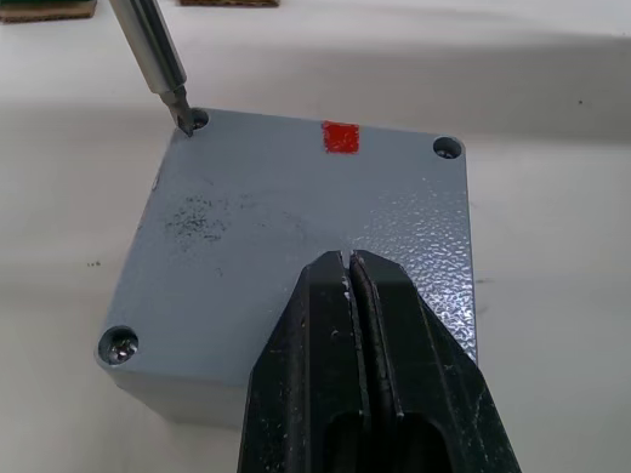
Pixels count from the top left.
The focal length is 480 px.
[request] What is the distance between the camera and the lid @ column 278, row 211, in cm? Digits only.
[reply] 10.7
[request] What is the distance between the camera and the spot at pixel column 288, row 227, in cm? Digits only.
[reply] 10.6
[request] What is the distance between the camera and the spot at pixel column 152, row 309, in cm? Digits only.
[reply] 9.3
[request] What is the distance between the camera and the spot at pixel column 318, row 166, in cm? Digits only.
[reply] 11.5
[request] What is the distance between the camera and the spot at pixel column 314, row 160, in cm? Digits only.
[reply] 11.6
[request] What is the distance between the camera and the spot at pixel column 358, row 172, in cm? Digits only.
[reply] 11.5
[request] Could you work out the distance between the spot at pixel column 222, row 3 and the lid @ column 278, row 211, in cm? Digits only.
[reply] 16.9
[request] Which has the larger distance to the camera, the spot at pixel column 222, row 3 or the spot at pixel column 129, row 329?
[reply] spot at pixel column 222, row 3
